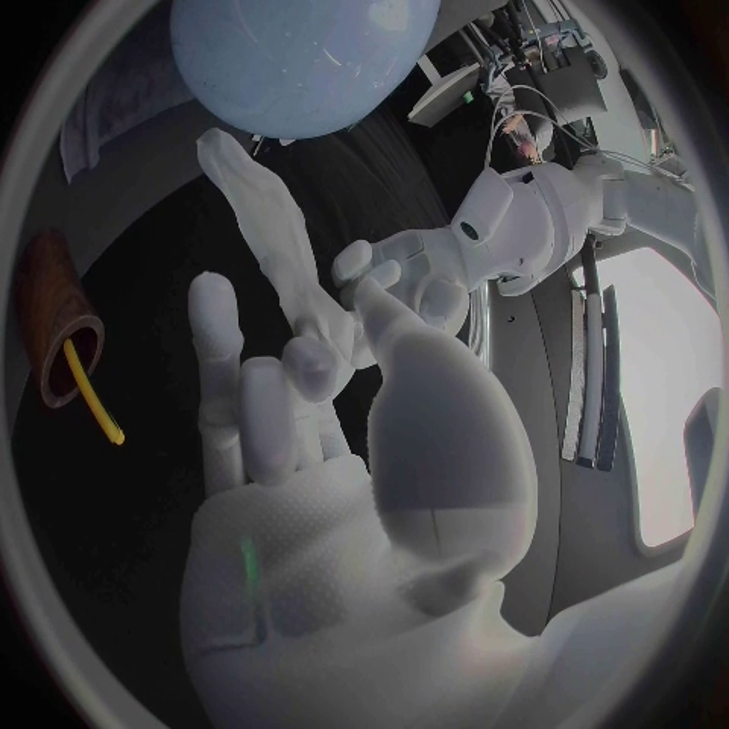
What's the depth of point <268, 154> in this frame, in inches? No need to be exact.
12 inches

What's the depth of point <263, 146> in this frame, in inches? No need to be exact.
12 inches

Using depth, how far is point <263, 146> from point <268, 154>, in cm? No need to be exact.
2 centimeters

